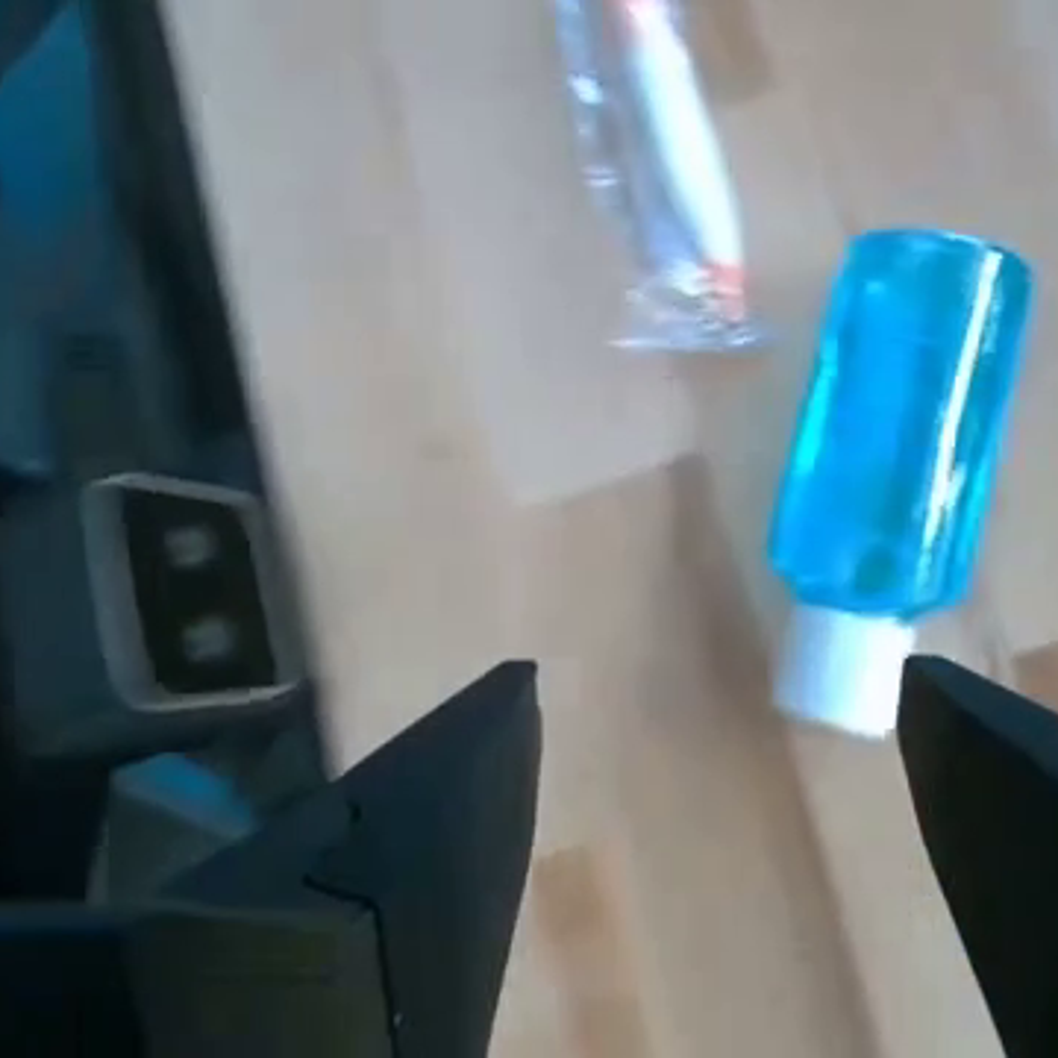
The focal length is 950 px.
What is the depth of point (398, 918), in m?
0.06
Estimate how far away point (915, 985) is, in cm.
17.1
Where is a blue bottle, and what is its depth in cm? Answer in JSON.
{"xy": [891, 465], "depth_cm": 16.7}
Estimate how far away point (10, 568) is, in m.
0.16
